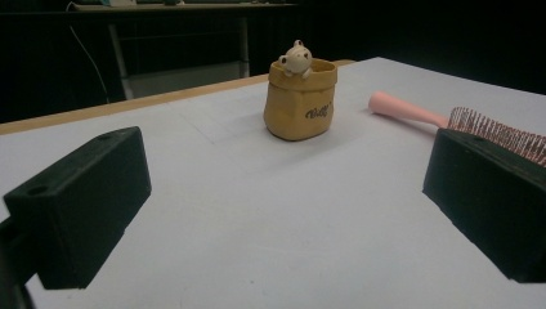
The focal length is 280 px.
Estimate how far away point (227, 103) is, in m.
0.420
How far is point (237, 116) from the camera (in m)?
0.381
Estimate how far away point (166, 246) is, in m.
0.192
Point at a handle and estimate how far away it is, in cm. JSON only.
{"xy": [388, 106], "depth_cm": 37.2}
